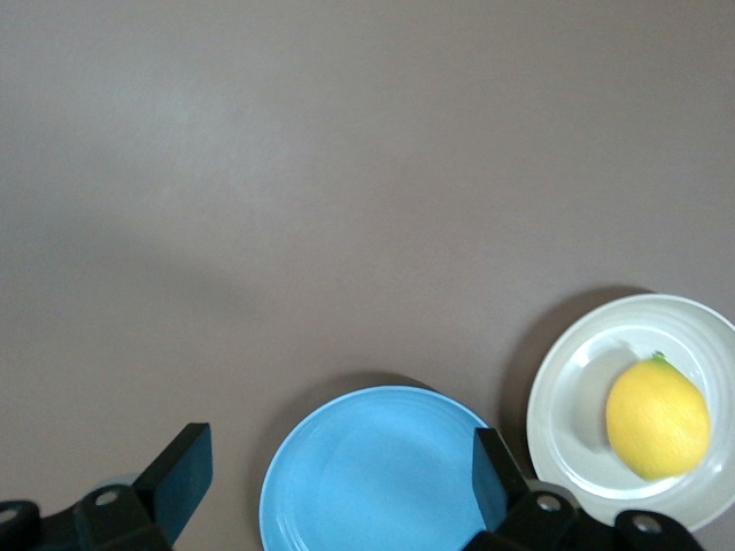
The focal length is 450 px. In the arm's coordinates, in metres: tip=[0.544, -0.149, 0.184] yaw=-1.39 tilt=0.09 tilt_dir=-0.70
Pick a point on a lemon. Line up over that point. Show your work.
Lemon: at (657, 416)
Going straight down, the gripper lands at: (342, 351)
Error right in the image ≈ 0.217 m
Error up in the image ≈ -0.042 m
Image right, in the arm's axes = (cos(yaw), sin(yaw)) = (cos(-1.39), sin(-1.39)) = (0.180, -0.984)
Image up, in the arm's axes = (-sin(yaw), cos(yaw)) = (0.984, 0.180)
Move = error right × image right + error up × image up = 0.217 × (0.180, -0.984) + (-0.042) × (0.984, 0.180) = (-0.002, -0.221) m
Target = tip + move = (0.544, -0.149) + (-0.002, -0.221) = (0.542, -0.370) m
Distance to move = √((-0.002)² + (-0.221)²) = 0.221 m
Already lined up (within 0.02 m)? 0.221 ≥ 0.02, so no
